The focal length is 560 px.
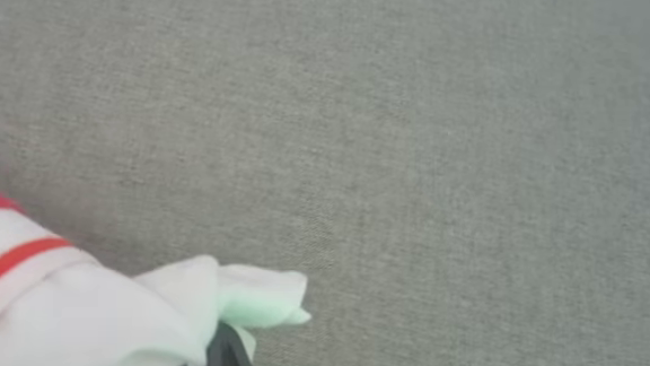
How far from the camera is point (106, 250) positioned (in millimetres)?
179

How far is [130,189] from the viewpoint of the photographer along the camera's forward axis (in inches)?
7.57

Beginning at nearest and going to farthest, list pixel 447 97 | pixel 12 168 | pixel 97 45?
pixel 12 168
pixel 97 45
pixel 447 97

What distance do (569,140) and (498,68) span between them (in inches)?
1.75

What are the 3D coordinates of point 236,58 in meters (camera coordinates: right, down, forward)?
(-0.037, -0.052, 0.237)

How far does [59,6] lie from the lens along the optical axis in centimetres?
22.3

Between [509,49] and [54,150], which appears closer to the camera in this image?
[54,150]

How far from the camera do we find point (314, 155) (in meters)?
0.225

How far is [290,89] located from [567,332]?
139 mm

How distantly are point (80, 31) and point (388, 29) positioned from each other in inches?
5.41

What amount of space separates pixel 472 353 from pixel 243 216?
9.3 centimetres

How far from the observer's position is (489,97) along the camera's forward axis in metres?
0.273

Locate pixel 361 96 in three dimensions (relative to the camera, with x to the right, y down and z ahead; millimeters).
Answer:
(14, -35, 248)

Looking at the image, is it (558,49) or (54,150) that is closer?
(54,150)

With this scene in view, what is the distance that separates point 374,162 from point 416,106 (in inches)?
1.47

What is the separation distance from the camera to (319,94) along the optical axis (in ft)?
0.793

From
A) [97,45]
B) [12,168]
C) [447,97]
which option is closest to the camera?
[12,168]

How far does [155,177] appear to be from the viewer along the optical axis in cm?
19.8

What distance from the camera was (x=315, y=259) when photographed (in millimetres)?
204

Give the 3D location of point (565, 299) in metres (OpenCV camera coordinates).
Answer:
(0.089, 0.045, 0.233)

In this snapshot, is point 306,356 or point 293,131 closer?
point 306,356

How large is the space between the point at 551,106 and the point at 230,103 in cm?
14.8

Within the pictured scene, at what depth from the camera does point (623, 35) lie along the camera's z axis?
335mm
